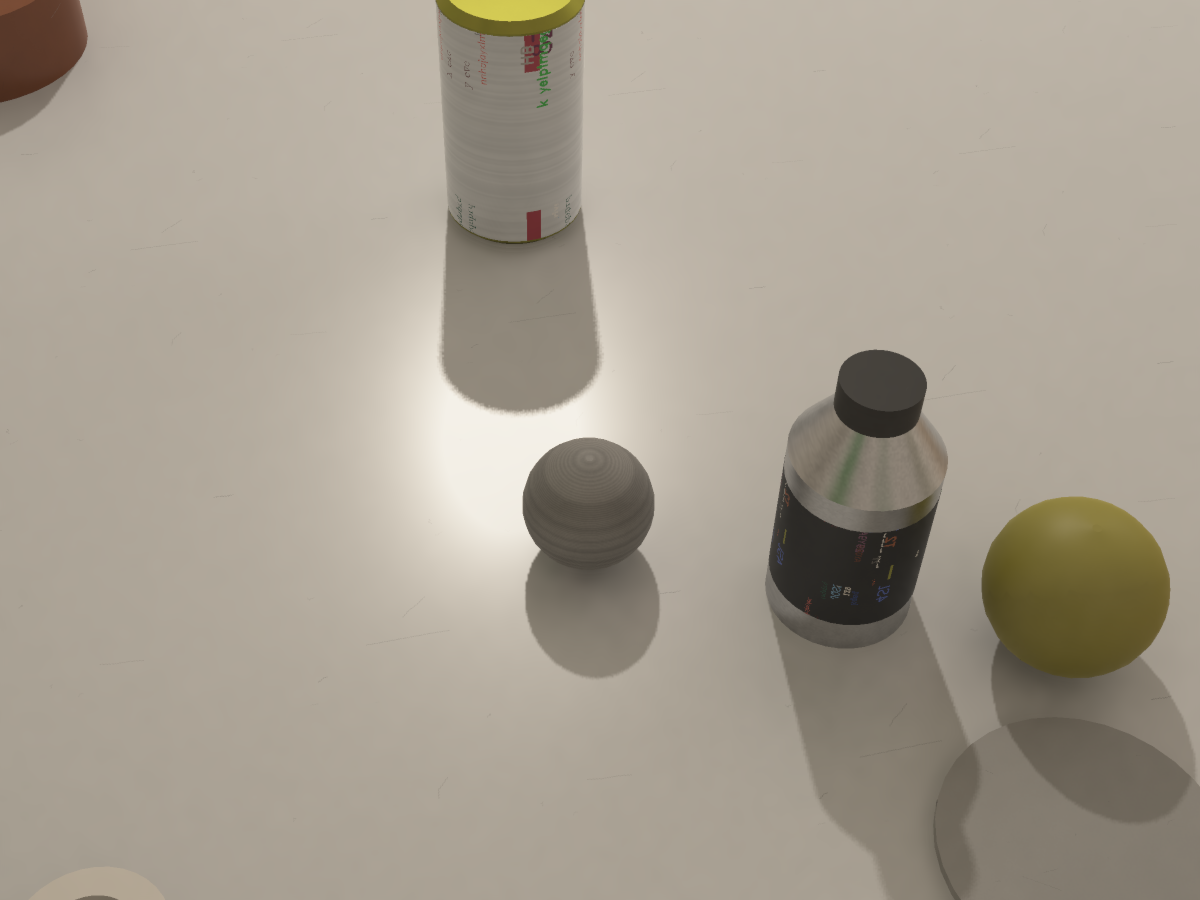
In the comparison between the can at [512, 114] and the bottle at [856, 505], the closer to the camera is the bottle.
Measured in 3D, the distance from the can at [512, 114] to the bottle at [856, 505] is 26.4 centimeters.
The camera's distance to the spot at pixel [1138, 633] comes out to 55.4 centimeters.
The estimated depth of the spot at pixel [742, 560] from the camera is 62.8 centimeters.
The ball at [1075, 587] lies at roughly 54.8 centimeters from the camera.
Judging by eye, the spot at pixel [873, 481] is 53.9 centimeters from the camera.
